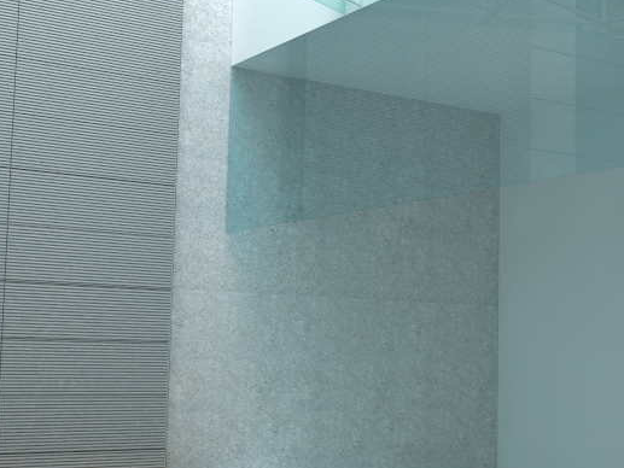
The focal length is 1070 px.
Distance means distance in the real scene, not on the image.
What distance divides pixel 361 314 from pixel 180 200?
1524 mm

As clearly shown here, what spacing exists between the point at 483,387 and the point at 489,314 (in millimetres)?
542

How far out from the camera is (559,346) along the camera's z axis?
7.39 meters

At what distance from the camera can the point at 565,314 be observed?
736 cm

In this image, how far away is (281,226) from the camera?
700cm

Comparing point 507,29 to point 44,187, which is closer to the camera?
point 507,29

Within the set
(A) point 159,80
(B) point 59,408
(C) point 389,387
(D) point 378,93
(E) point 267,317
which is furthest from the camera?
(C) point 389,387

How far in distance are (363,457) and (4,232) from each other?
2878 mm

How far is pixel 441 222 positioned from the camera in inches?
304

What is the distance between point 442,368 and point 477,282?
70cm

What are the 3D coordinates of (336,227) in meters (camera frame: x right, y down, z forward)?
(0.16, -0.04, 7.22)

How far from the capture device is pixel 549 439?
291 inches

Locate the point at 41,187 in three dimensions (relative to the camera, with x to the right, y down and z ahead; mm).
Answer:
(-1505, -258, 5964)

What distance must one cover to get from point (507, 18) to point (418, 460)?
3746 millimetres

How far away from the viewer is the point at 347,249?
23.8ft

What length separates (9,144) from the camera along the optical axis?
19.3 feet

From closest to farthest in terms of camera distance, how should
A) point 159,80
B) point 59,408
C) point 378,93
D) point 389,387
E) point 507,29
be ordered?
point 507,29 < point 378,93 < point 59,408 < point 159,80 < point 389,387

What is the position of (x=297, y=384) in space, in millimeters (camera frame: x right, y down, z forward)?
(-94, 981, 6966)

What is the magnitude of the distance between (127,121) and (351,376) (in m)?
2.31

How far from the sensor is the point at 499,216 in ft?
26.3

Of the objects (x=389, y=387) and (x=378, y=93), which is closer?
(x=378, y=93)

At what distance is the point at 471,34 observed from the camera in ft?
16.0

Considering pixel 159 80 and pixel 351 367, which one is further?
pixel 351 367
